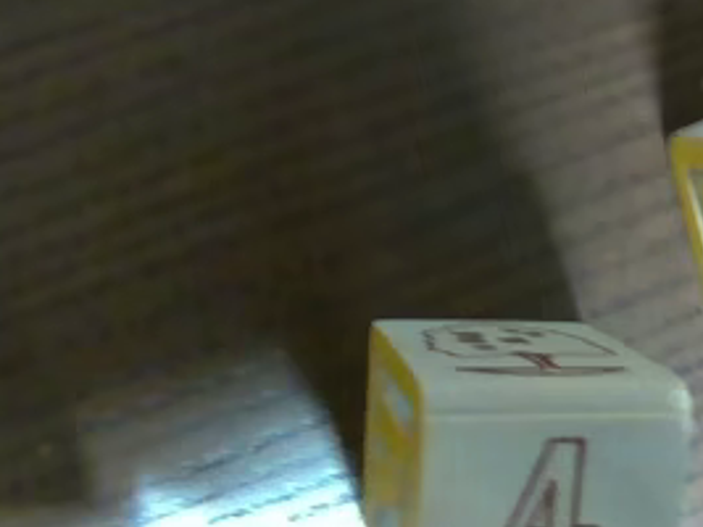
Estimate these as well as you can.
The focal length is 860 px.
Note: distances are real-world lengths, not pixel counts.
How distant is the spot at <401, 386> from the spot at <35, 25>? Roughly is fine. ~2 inches
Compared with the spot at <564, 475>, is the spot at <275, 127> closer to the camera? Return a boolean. false
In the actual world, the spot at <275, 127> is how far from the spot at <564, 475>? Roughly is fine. ~2 inches
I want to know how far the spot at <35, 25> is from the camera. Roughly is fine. ~4 inches
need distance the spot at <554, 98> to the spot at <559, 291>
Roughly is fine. ~1 inch
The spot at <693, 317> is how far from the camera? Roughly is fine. ~5 inches
